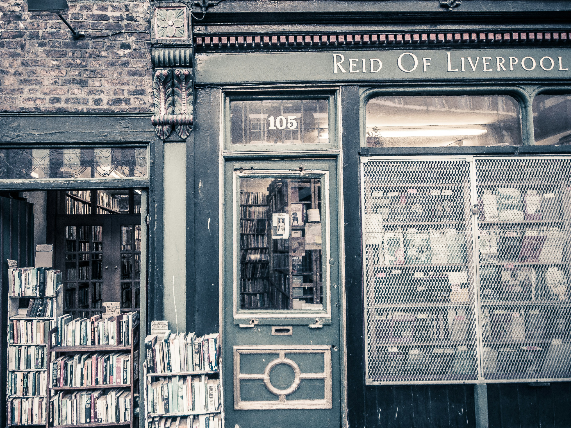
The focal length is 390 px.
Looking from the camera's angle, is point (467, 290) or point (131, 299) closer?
point (467, 290)

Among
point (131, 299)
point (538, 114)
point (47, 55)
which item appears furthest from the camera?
point (131, 299)

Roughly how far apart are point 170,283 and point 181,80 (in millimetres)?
2118

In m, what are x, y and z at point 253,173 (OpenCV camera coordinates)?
(-0.37, -0.43, 4.17)

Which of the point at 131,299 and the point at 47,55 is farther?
the point at 131,299

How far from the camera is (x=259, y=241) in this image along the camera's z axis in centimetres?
417

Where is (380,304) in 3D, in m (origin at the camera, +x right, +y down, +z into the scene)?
(0.96, 0.95, 4.20)

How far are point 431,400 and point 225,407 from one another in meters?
2.16

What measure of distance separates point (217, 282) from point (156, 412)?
4.33 feet

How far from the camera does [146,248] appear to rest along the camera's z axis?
13.1 feet

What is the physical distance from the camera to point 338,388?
4.11 meters

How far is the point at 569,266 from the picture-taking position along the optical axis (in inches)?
181

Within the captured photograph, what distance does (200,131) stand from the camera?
13.3 ft

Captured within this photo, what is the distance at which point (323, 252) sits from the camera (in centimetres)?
426

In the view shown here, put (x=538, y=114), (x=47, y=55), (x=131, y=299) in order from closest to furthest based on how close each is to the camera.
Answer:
(x=47, y=55) < (x=538, y=114) < (x=131, y=299)

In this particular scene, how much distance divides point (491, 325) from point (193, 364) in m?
3.12

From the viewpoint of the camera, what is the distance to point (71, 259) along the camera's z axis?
5.69 metres

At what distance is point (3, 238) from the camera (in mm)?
4016

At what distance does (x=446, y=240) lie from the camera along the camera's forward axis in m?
4.39

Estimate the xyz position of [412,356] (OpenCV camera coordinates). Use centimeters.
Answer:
(128, 149, 421)

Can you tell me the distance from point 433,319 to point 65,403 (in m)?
4.06

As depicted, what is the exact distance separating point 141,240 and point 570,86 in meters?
5.02
